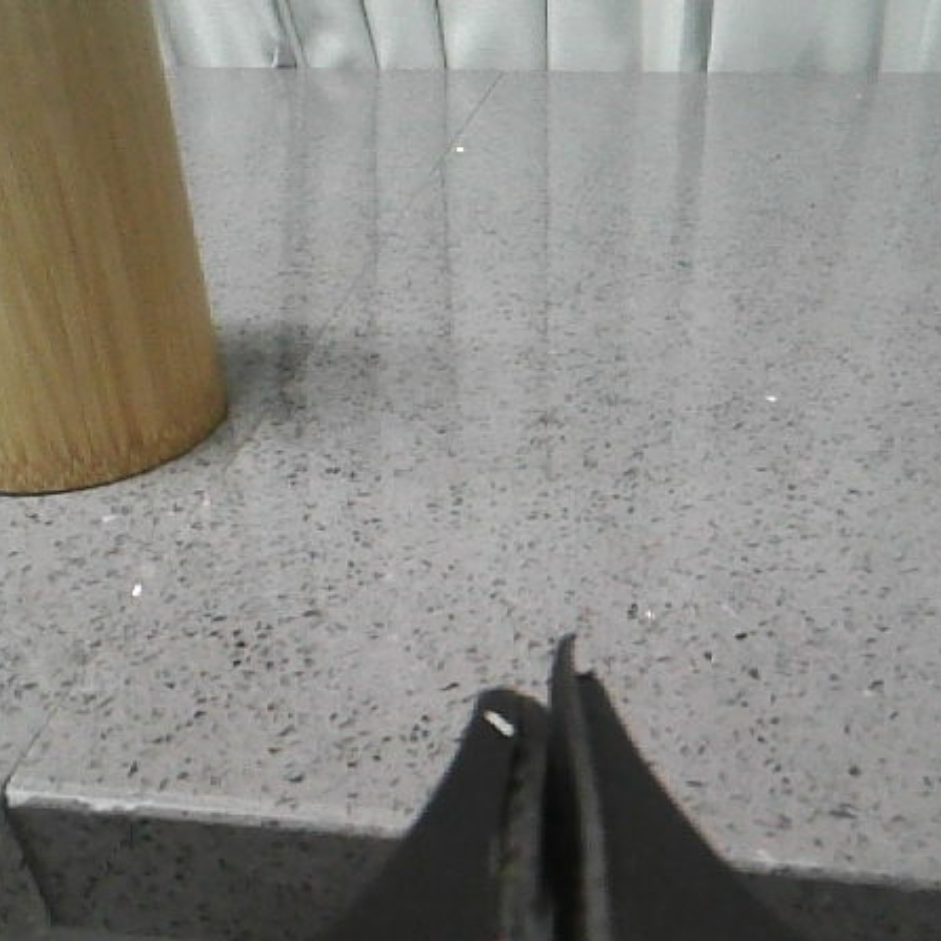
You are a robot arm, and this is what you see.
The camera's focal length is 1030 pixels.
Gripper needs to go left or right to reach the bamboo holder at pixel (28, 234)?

left

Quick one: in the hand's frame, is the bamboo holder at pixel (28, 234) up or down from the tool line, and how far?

4.0 cm up

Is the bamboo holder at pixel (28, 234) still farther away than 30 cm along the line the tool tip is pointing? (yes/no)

no

